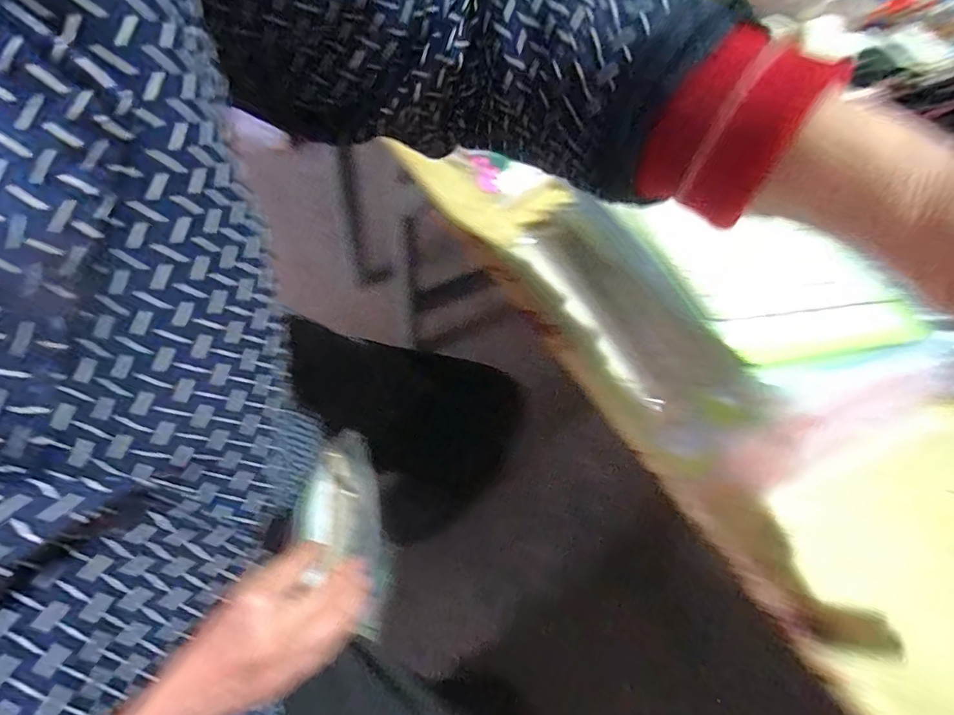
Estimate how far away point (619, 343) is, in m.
0.299
